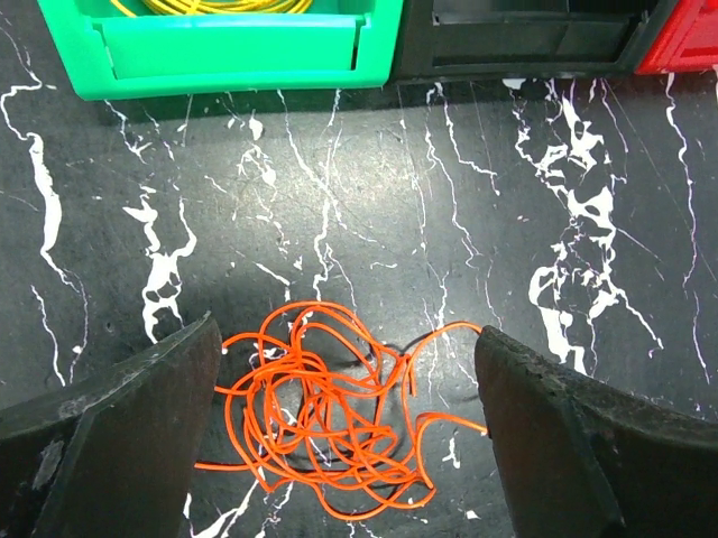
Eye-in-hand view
Comparing the point at (199, 127) with the point at (610, 275), the nearer to the camera is the point at (199, 127).
The point at (571, 92) sits deeper in the scene than the point at (199, 117), by 4 centimetres.
Between the point at (103, 302) and the point at (661, 413), the one that lies farther from the camera is the point at (103, 302).
The direct distance between the point at (610, 275) and the point at (199, 127) works out to 22 centimetres.
The camera sees the point at (683, 101) at a depth of 27 centimetres.
A string stretched from the point at (571, 92) to the point at (103, 302) would measure 25 centimetres.
The segment joining the point at (199, 117) and the point at (661, 413) has a length of 20 centimetres.
